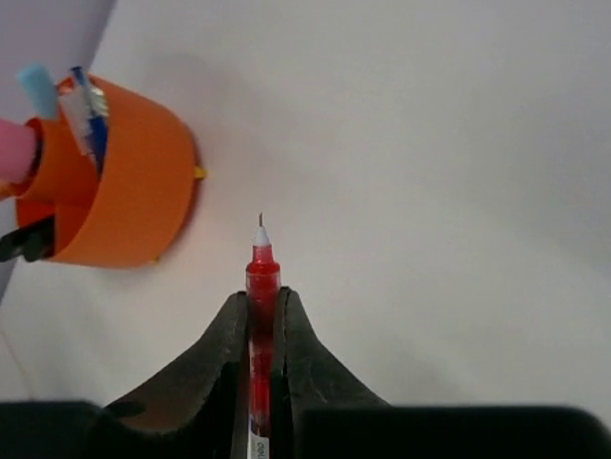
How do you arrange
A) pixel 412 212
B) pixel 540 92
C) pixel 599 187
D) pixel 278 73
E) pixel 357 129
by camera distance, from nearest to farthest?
pixel 599 187 < pixel 540 92 < pixel 412 212 < pixel 357 129 < pixel 278 73

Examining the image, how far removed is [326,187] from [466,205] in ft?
0.320

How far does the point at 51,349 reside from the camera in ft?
1.826

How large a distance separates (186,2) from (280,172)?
22.5cm

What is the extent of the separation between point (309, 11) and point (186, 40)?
147 mm

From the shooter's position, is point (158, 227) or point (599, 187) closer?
point (599, 187)

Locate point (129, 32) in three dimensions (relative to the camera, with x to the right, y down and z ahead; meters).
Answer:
(-0.184, -0.206, 0.559)

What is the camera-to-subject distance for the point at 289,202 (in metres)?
0.377

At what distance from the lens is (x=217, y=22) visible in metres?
0.464

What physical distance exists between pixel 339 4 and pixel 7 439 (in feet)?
1.269

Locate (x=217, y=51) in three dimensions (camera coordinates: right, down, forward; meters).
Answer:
(-0.075, -0.150, 0.457)

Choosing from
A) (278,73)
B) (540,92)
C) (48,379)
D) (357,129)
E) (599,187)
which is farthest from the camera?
(48,379)

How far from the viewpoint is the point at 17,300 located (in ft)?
2.065

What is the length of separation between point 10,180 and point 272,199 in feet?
0.616

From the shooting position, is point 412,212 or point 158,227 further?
point 158,227

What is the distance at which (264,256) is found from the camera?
141 mm

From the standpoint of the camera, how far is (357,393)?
82 millimetres

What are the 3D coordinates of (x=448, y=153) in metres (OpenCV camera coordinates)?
(0.080, -0.043, 0.307)

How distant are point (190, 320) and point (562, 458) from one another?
0.409 metres

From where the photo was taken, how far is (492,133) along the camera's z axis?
0.294 m

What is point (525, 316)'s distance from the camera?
0.267 meters

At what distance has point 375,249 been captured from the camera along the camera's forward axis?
32.7cm

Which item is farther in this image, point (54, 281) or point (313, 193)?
point (54, 281)
